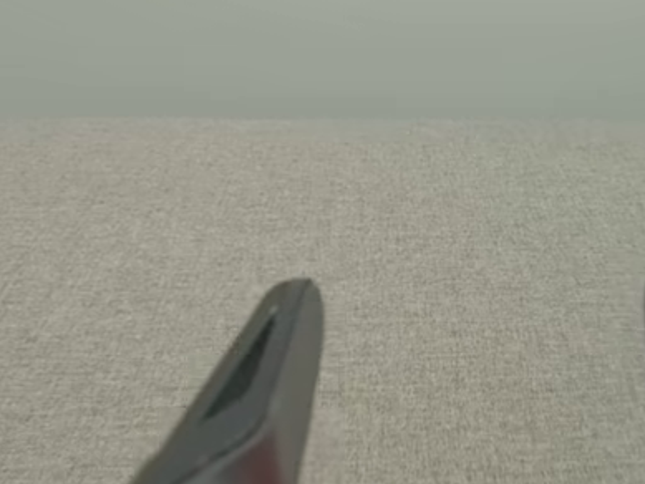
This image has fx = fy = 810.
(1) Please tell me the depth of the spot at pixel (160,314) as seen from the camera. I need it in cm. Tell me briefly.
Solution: Maybe 28.0 centimetres.
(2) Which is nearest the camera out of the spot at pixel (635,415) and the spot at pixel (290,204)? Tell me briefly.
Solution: Closer: the spot at pixel (635,415)
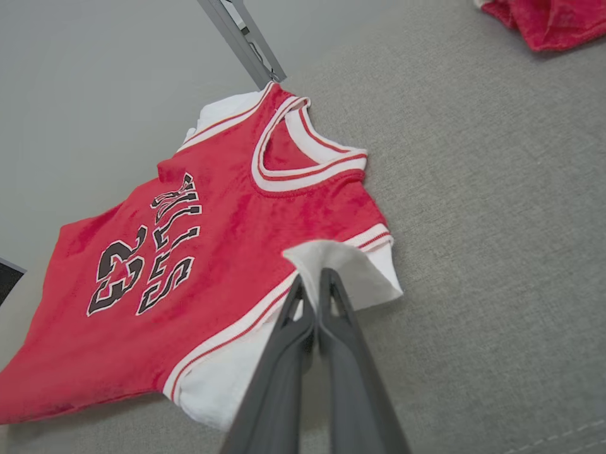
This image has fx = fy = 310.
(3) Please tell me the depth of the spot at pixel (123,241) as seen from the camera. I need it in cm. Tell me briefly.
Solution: Maybe 33.8 centimetres.
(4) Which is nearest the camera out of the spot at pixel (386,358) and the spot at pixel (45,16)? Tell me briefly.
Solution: Closer: the spot at pixel (386,358)
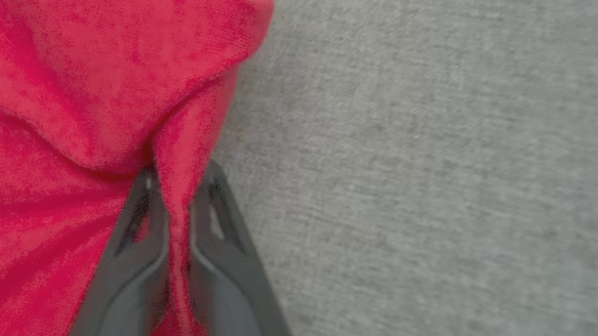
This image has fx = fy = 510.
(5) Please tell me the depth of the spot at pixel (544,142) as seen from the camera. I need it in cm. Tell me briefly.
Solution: Maybe 13.6 centimetres.
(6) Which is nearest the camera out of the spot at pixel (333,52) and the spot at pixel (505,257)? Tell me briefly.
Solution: Closer: the spot at pixel (505,257)
